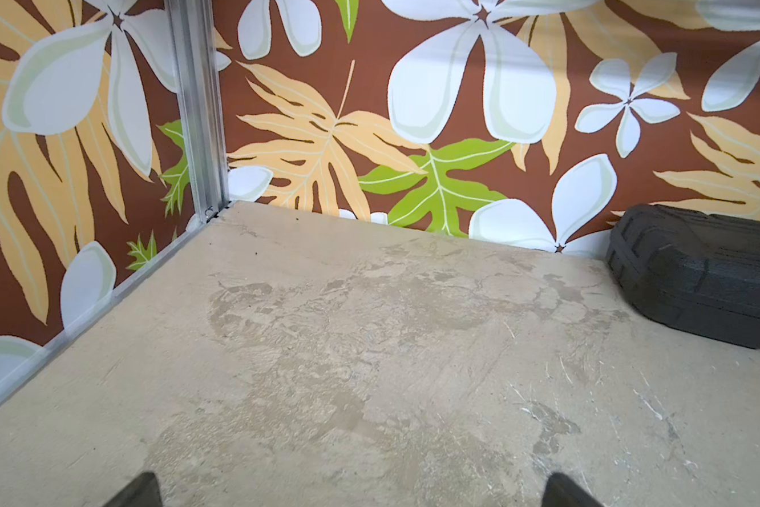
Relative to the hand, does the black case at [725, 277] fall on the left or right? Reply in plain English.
Right, that's it.

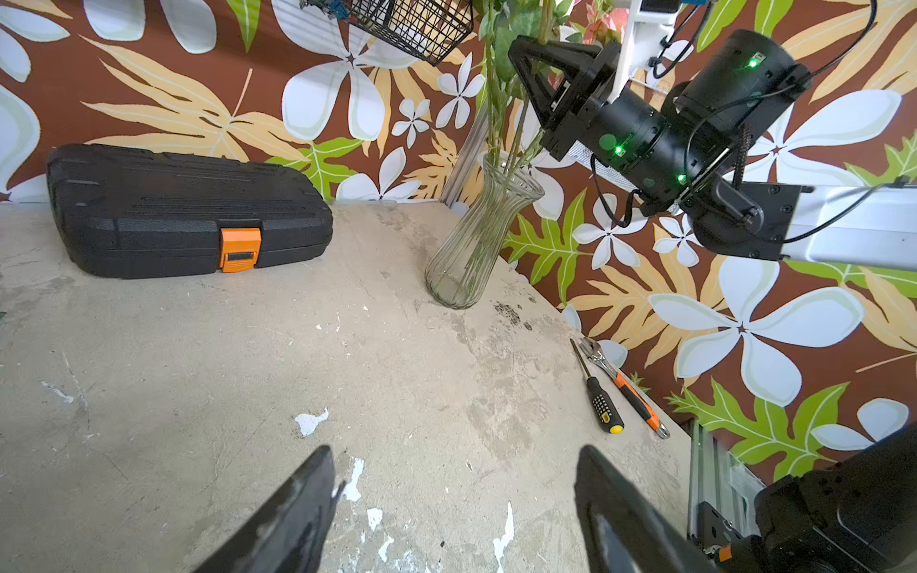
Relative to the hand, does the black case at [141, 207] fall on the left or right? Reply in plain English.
Left, that's it.

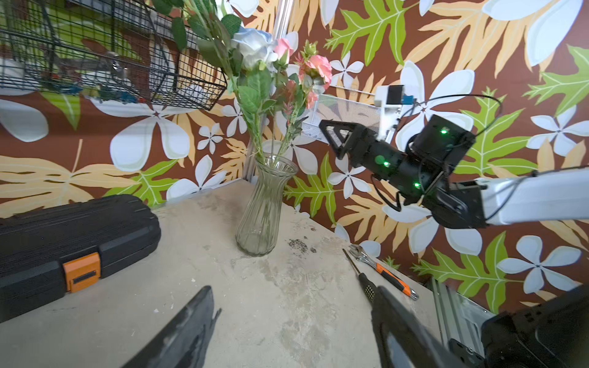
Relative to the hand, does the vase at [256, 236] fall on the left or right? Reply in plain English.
Left, that's it.

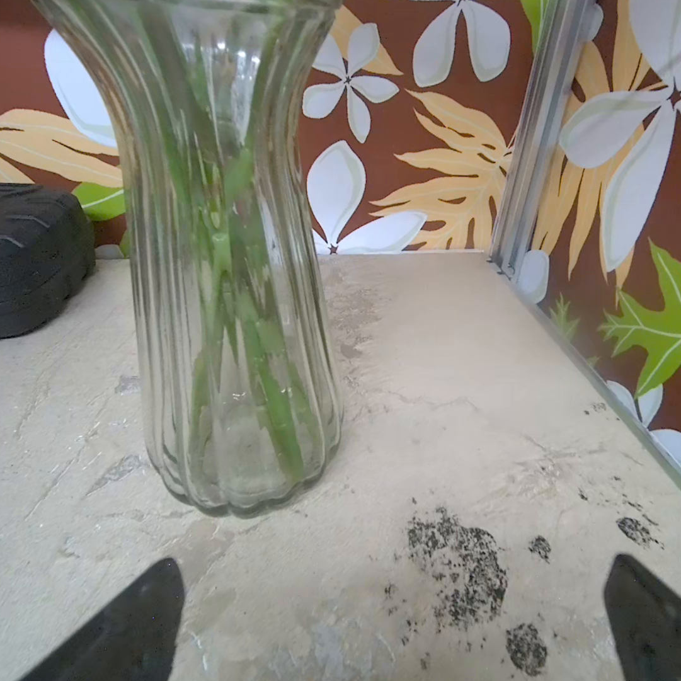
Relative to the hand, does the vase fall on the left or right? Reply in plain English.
Left, that's it.

